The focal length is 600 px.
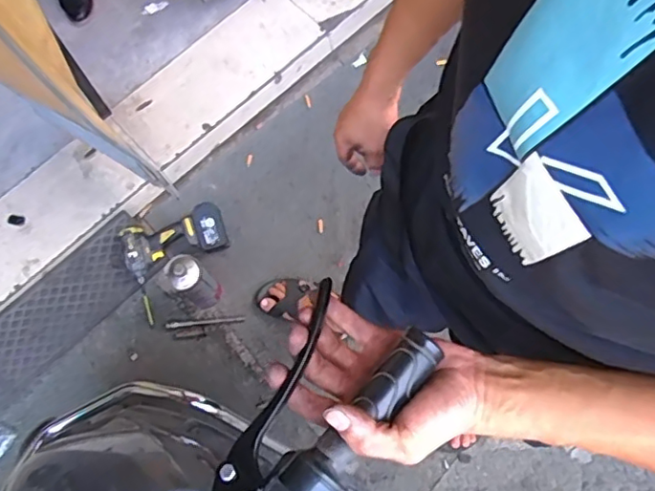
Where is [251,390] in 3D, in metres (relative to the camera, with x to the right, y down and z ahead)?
(-0.184, 0.352, 1.449)

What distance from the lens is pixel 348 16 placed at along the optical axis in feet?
5.44

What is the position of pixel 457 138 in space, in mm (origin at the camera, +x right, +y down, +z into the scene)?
(82, -68, 376)

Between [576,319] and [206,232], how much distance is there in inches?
48.36

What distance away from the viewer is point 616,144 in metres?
0.25

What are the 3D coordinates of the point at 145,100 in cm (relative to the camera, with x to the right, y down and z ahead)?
(-49.9, -39.8, 163.9)

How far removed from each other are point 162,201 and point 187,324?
1.150ft

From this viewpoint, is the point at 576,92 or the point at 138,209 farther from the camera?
the point at 138,209

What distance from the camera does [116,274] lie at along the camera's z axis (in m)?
1.56

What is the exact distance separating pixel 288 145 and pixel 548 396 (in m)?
1.32

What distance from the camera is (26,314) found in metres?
1.52

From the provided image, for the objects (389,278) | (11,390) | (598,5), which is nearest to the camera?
(598,5)

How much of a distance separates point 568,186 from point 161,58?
5.250ft

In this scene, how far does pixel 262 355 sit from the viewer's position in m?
1.48

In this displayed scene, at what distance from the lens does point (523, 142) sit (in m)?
0.30

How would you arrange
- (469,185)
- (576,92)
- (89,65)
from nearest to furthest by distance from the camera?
(576,92), (469,185), (89,65)

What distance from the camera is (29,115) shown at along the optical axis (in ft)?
5.51

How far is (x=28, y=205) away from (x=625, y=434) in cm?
156.2

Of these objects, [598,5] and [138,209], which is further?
[138,209]

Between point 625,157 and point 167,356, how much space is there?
54.30 inches

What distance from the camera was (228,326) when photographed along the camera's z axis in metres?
1.50

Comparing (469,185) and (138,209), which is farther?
(138,209)

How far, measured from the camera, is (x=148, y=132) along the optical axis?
5.220ft
